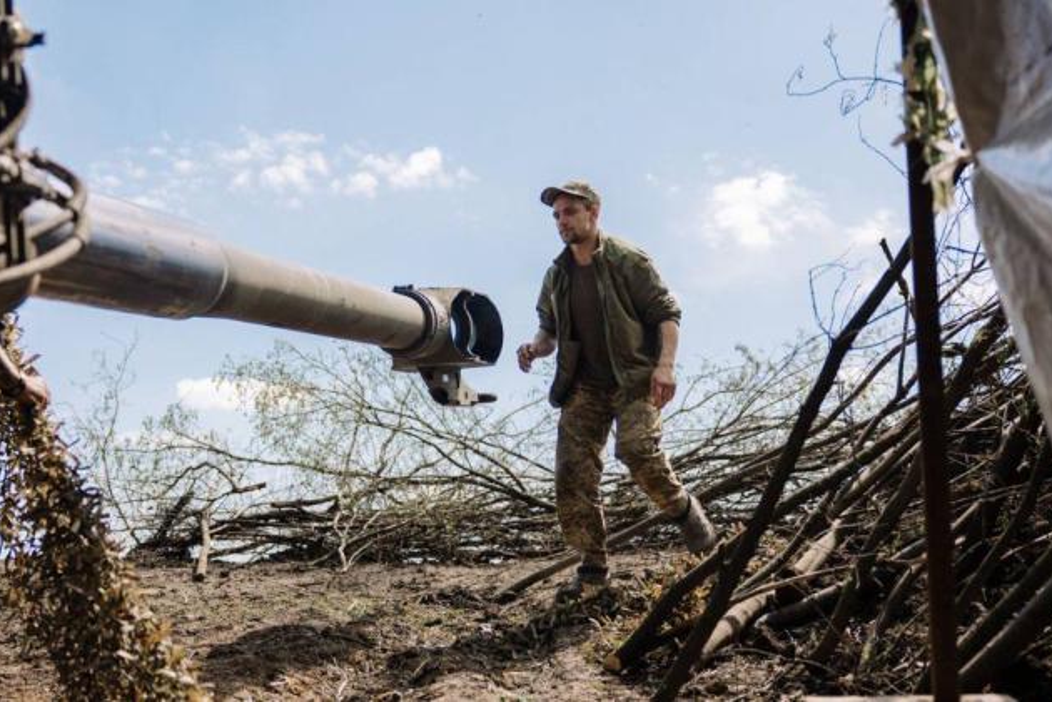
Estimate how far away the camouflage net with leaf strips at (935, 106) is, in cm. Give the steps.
Edge pixels: (893, 0), (954, 200)
Physical size: about 35.7 cm
Size in the image = sqrt((954 - 893)^2 + (200 - 0)^2) = 209 px
Focal length: about 1160 px
Distance from the camera = focal length * physical size / size in the image = 1160 * 35.7 / 209 = 198.1 cm
